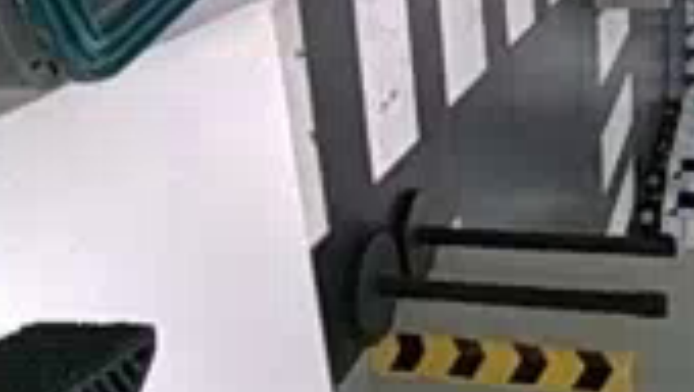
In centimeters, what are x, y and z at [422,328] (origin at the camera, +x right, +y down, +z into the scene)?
(24.7, 41.3, 285.4)

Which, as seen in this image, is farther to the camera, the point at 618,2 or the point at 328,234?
the point at 618,2

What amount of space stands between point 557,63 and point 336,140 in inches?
122.68

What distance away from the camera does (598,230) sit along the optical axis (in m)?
7.11

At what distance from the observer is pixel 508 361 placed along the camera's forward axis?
2.64 metres

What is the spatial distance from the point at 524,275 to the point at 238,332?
9.093ft

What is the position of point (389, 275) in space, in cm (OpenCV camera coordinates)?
(14.0, 23.7, 275.0)

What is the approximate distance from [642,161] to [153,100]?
10.20m

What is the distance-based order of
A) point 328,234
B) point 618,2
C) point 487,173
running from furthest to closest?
point 618,2 > point 487,173 > point 328,234

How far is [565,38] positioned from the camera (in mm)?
5410

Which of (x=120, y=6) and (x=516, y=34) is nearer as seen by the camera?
(x=120, y=6)

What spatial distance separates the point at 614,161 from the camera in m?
7.80

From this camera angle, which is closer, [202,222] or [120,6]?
[120,6]

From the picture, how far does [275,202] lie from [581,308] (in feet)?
6.38

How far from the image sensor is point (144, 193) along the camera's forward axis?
0.54 meters

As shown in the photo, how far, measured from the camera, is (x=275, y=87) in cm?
65.1

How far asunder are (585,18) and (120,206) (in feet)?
19.75

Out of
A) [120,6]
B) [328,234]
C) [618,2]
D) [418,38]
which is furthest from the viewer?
[618,2]

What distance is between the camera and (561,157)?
549.3cm

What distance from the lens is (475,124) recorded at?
3.71 metres

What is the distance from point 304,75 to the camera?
2.30 m

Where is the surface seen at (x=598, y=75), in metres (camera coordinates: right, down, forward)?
(1.980, -0.941, 6.747)

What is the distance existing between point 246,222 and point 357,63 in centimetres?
199.3
